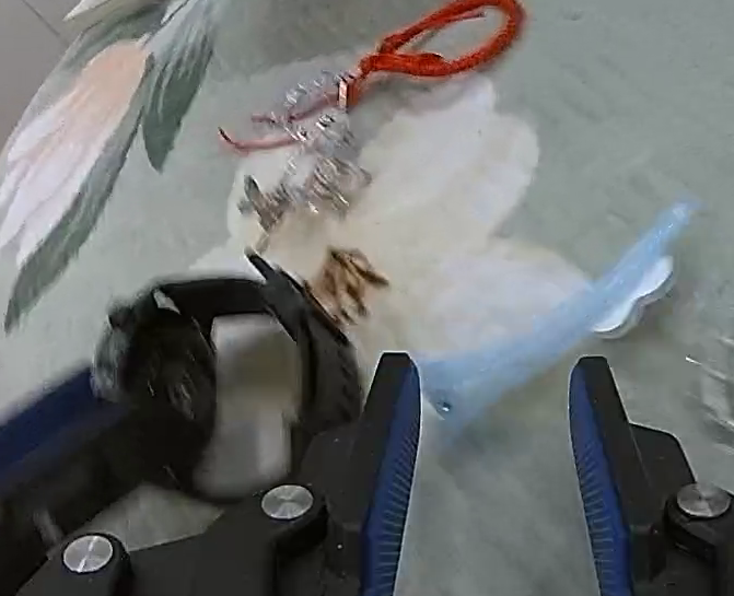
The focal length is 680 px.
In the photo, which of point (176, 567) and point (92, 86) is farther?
point (92, 86)

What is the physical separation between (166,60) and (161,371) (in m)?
0.223

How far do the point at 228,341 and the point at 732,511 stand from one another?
15.3 cm

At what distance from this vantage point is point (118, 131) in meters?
0.321

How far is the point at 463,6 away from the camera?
8.13 inches

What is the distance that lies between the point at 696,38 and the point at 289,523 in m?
0.153

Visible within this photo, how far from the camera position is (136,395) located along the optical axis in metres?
0.155

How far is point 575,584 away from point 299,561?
6.1 cm

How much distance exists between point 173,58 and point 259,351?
0.208 m

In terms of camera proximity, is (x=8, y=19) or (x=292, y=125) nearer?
(x=292, y=125)

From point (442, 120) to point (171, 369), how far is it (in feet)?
0.342

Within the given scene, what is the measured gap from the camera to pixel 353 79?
0.217 metres

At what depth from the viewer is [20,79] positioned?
1071 mm

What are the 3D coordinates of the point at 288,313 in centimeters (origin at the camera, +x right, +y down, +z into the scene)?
(-1.8, 0.4, 15.6)

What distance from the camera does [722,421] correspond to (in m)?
0.112

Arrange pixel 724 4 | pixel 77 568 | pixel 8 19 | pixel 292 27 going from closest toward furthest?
pixel 77 568, pixel 724 4, pixel 292 27, pixel 8 19

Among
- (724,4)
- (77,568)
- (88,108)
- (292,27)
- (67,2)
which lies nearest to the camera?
(77,568)

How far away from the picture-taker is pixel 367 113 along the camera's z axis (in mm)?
213

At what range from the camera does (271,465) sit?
0.556ft

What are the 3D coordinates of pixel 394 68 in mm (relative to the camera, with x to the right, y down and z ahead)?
(7, -72, 204)

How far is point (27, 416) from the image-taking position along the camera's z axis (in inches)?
6.72

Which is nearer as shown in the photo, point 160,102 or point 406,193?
point 406,193

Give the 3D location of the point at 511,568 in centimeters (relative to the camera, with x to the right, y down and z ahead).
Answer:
(2.6, 5.4, 12.4)
